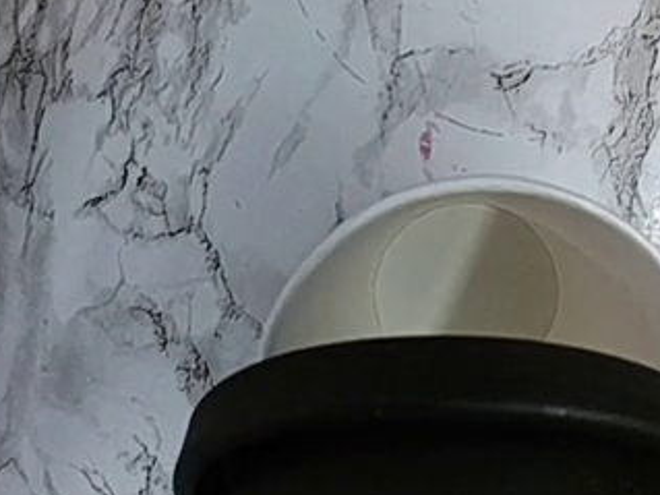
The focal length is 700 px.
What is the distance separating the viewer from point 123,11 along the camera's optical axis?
9.21 inches

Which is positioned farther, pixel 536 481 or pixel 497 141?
pixel 497 141

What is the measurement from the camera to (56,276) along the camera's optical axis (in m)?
0.254

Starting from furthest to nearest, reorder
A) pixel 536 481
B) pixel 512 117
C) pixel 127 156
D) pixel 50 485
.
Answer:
pixel 50 485 → pixel 127 156 → pixel 512 117 → pixel 536 481

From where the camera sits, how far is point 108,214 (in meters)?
0.246

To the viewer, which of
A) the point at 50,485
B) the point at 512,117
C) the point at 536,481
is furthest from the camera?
the point at 50,485

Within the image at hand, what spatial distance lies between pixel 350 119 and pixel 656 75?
104mm

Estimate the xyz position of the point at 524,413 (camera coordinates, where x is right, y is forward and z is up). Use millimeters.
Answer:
(19, 67, -17)

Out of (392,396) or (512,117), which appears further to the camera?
(512,117)

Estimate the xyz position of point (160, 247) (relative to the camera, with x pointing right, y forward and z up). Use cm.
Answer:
(-6.1, 24.5, 0.0)

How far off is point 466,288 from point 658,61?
0.101m

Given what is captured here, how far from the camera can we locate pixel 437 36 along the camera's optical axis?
21.9 centimetres

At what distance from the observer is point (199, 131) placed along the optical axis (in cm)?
23.6

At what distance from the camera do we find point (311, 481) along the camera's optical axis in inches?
2.92

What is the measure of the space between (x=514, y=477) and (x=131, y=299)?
20.5 centimetres

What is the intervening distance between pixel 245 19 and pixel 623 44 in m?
0.128

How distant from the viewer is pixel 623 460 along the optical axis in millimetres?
69

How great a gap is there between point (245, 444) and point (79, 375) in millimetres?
202

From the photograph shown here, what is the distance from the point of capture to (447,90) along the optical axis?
221 millimetres

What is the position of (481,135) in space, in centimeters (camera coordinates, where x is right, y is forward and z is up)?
(4.9, 22.2, 3.6)

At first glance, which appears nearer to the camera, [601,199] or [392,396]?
[392,396]

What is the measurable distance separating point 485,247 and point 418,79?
0.062 m

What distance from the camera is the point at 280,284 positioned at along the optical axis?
9.45 inches
